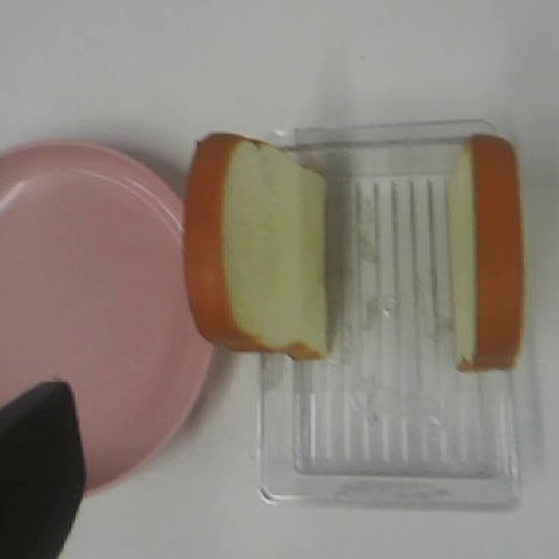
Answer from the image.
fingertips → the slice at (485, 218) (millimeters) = 193
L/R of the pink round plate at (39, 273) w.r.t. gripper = left
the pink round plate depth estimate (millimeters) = 459
